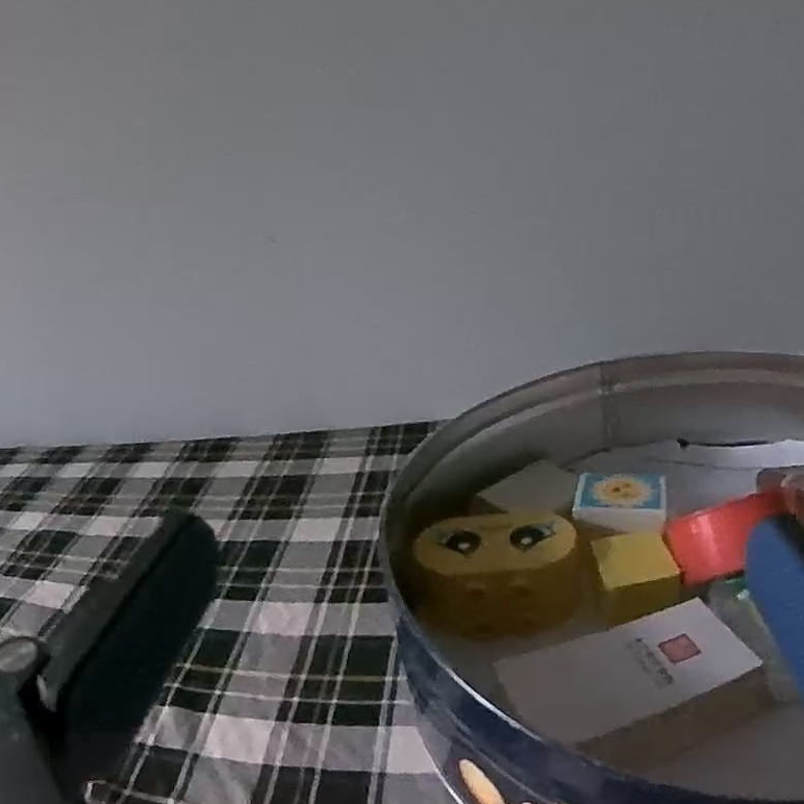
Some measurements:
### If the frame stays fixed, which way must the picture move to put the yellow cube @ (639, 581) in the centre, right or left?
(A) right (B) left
(B) left

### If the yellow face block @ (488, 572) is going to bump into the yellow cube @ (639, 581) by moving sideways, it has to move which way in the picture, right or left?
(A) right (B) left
(A) right

